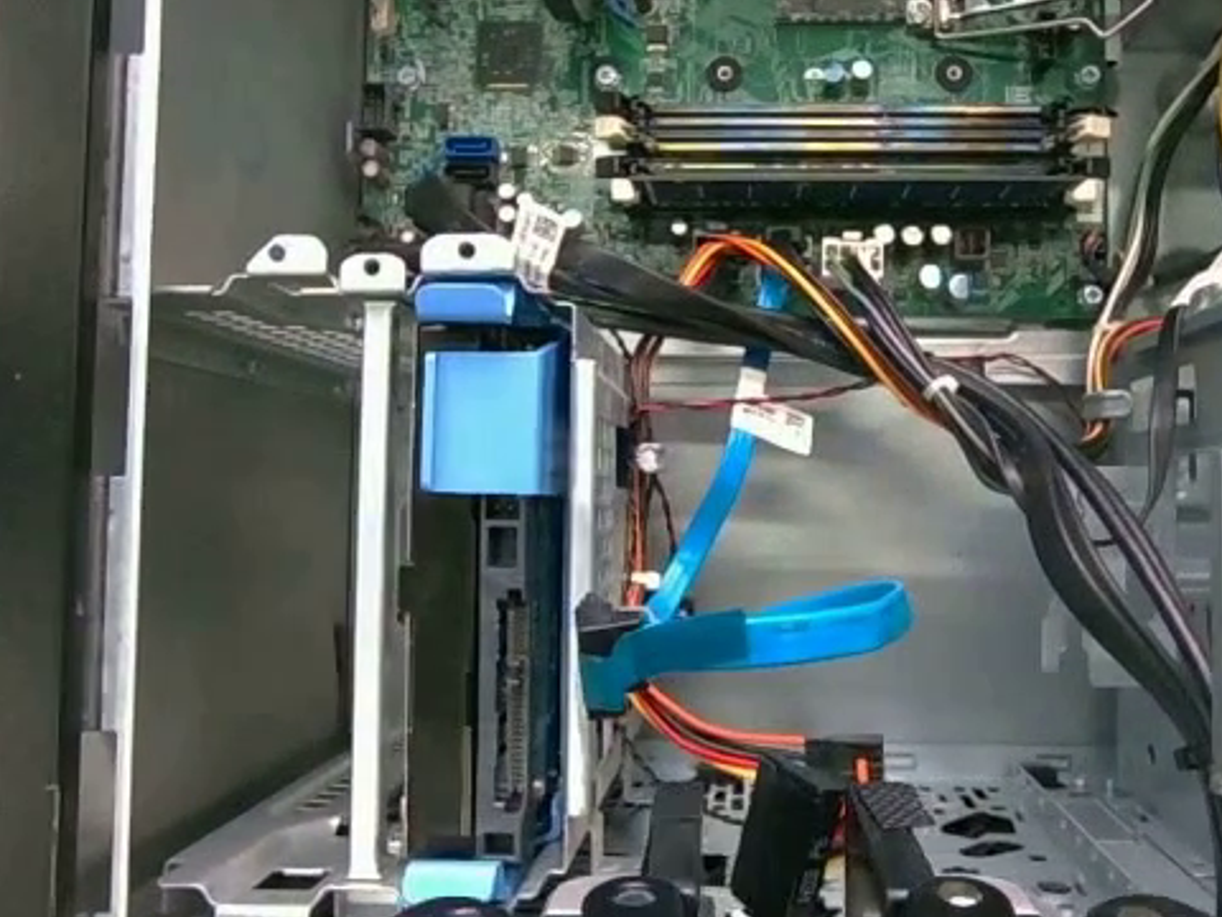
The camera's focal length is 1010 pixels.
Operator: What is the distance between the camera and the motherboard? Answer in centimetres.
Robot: around 33.0 centimetres
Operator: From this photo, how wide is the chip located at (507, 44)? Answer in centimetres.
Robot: around 2.2 centimetres
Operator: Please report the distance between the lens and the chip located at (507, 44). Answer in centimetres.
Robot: around 33.3 centimetres
